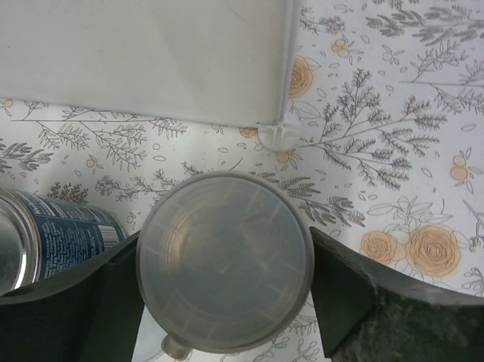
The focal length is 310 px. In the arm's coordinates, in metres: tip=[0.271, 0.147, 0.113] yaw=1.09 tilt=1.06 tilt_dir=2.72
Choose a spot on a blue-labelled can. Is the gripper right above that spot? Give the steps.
Blue-labelled can: at (30, 237)
Spot straight below the gripper: (229, 233)
Gap right in the picture ≈ -0.101 m
Gap up in the picture ≈ -0.002 m
Picture right, in the arm's axes = (cos(yaw), sin(yaw)) = (cos(1.09), sin(1.09)) = (0.462, 0.887)
Picture up, in the arm's axes = (-sin(yaw), cos(yaw)) = (-0.887, 0.462)
Move = gap right × picture right + gap up × picture up = -0.101 × (0.462, 0.887) + (-0.002) × (-0.887, 0.462) = (-0.045, -0.091) m
New position = tip + move = (0.271, 0.147) + (-0.045, -0.091) = (0.226, 0.056) m
Distance to move = √((-0.045)² + (-0.091)²) = 0.102 m
Lined up (within 0.02 m)? 0.102 ≥ 0.02, so no
